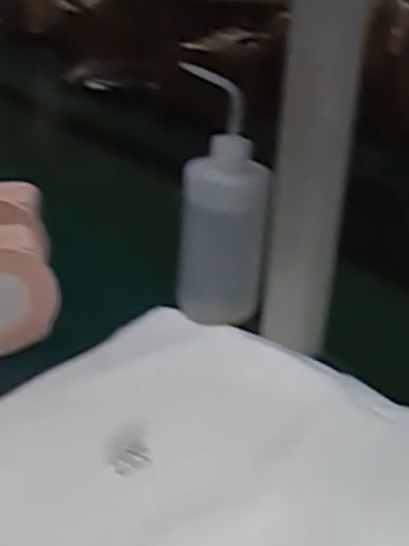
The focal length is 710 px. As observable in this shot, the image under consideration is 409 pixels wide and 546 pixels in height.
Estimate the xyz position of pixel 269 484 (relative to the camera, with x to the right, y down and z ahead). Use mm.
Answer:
(42, 138, 464)

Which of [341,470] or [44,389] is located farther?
[44,389]

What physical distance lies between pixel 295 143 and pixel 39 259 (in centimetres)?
22.5

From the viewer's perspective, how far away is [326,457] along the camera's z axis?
18.91 inches

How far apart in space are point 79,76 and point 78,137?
205mm

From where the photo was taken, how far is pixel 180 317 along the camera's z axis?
2.144ft

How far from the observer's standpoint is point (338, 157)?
20.86 inches

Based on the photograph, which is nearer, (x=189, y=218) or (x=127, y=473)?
(x=127, y=473)

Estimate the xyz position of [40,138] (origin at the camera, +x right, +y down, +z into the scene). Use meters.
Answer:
(-0.269, -0.221, 1.185)

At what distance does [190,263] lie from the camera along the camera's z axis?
63.9 centimetres

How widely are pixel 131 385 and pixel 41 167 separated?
0.717 meters

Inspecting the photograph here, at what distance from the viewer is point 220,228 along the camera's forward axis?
608mm

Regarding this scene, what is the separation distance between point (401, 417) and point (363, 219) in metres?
0.555

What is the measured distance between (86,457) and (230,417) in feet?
0.374

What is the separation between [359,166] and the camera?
96.0 cm

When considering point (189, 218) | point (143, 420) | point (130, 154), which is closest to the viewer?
point (143, 420)

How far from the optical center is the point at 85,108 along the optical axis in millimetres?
1229

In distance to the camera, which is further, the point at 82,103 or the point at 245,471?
the point at 82,103

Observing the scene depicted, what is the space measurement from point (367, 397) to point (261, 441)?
0.093 m

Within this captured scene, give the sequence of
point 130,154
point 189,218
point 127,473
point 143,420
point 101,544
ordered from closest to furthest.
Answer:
point 101,544 < point 127,473 < point 143,420 < point 189,218 < point 130,154

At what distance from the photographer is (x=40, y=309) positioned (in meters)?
0.597

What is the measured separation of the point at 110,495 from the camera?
0.462 meters

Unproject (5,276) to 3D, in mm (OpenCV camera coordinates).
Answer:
(-157, 3, 568)
